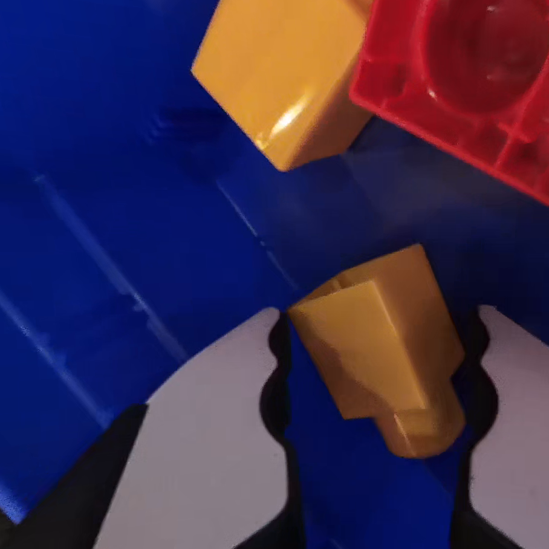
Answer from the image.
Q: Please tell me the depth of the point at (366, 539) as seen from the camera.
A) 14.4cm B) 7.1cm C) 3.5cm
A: A
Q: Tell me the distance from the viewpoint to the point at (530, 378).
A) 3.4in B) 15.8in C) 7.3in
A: A
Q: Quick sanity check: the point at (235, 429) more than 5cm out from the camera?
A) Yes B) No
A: A
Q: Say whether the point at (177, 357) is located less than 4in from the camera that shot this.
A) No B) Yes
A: A
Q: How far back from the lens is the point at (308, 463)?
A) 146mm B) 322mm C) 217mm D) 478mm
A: A
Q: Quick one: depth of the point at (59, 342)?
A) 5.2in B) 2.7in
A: A
